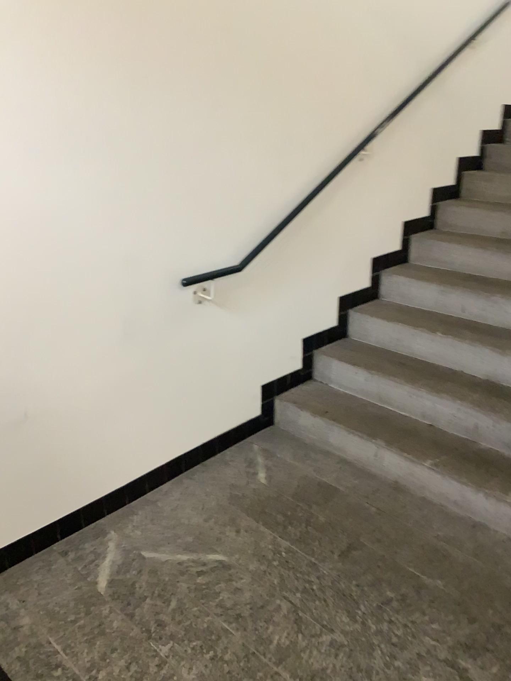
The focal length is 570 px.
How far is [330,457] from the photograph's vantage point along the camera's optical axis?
2.62 m

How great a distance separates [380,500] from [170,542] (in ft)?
2.82

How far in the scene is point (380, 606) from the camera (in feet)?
5.96

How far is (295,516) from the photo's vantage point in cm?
223

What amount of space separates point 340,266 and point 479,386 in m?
0.94

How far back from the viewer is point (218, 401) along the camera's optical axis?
103 inches

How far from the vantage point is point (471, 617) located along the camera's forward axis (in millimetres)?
1773

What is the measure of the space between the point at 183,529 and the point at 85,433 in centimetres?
52

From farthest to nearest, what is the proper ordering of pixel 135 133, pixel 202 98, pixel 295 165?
pixel 295 165 > pixel 202 98 > pixel 135 133

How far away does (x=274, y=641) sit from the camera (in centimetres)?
170

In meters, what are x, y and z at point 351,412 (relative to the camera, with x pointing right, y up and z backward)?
(0.46, -0.38, -2.71)

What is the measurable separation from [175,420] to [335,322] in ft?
3.75

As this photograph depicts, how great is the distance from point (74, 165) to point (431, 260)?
2.19m

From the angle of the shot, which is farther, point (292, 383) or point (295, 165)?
point (292, 383)

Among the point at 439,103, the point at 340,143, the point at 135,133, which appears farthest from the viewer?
the point at 439,103

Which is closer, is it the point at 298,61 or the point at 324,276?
the point at 298,61

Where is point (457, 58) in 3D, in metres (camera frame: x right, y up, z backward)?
(1.21, 1.64, -3.38)

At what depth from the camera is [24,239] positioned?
1.75 m

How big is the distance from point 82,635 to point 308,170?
2.07 metres

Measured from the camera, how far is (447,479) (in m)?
2.26

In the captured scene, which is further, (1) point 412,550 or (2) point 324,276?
(2) point 324,276

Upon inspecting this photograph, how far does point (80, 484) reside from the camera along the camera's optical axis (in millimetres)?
2133

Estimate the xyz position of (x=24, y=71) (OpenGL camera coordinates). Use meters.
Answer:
(-0.66, 0.75, -1.63)
